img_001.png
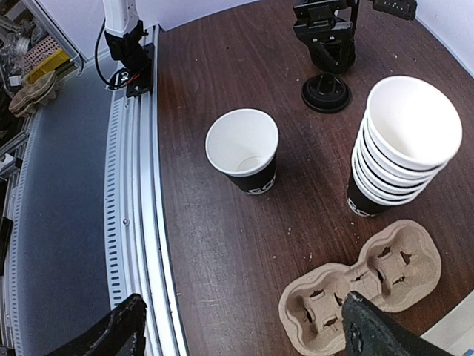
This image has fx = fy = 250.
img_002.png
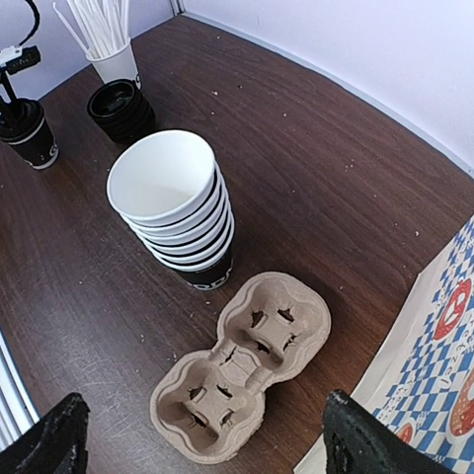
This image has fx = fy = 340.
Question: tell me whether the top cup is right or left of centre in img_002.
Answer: left

